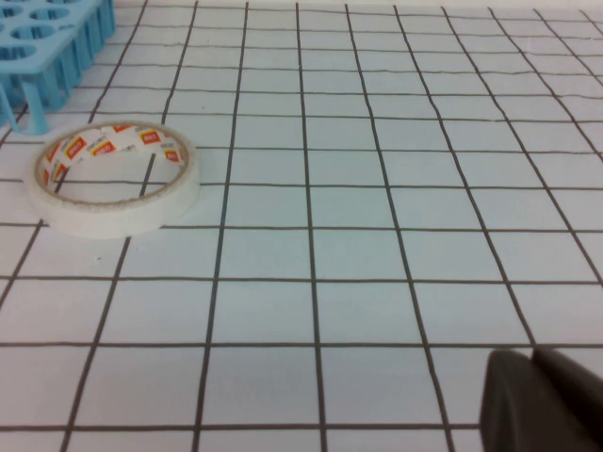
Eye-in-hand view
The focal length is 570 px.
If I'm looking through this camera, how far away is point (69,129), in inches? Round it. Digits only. 15
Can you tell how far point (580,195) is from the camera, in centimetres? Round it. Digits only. 35
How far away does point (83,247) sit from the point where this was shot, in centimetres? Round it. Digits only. 30
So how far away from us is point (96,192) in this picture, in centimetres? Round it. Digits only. 33
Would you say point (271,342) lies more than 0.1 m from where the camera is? Yes.
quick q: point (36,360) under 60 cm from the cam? Yes.
